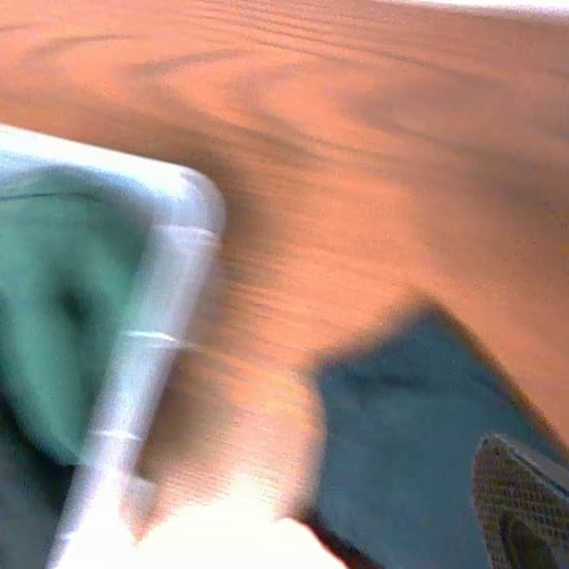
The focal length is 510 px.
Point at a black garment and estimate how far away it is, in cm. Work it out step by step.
Position in the image: (414, 395)
Edge pixels: (331, 533), (502, 383)
Apparent span = √((502 − 331)² + (533 − 383)²) = 227 px
Real span ≈ 14.9 cm
Depth = focal length × real span / apparent span = 510 × 14.9 / 227 = 33.5 cm
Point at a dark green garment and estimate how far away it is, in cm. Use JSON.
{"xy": [35, 245], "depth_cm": 27.3}
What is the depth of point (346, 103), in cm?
40.4
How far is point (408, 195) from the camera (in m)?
0.379
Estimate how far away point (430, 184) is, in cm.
37.7
